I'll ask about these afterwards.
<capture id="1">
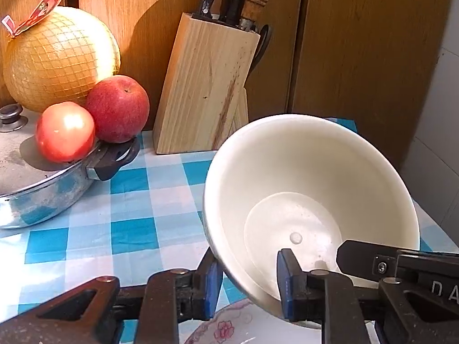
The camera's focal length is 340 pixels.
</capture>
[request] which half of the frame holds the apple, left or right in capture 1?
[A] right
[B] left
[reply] [B]
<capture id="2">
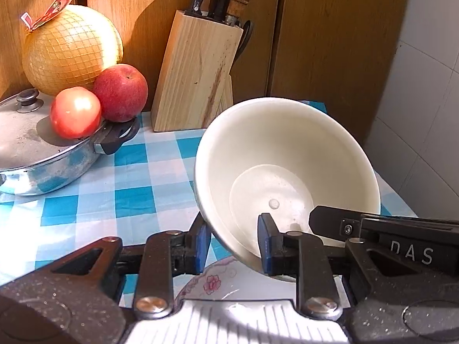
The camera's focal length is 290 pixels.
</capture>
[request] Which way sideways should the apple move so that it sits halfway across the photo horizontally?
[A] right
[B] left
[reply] [A]
